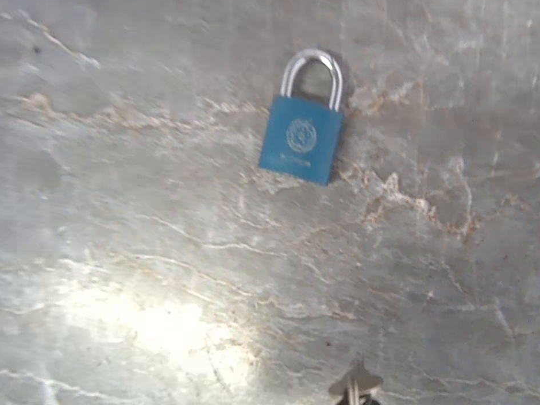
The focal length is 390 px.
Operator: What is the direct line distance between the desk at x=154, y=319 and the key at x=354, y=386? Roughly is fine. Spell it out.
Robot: seven centimetres
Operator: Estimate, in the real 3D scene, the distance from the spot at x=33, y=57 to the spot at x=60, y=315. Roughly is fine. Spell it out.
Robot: eight centimetres
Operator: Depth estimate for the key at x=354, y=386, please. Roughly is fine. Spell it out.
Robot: thirteen centimetres
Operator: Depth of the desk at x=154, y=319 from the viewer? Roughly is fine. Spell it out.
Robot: fifteen centimetres
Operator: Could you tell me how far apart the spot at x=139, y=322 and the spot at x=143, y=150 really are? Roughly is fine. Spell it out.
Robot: six centimetres
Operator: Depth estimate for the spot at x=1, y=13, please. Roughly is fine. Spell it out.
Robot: sixteen centimetres
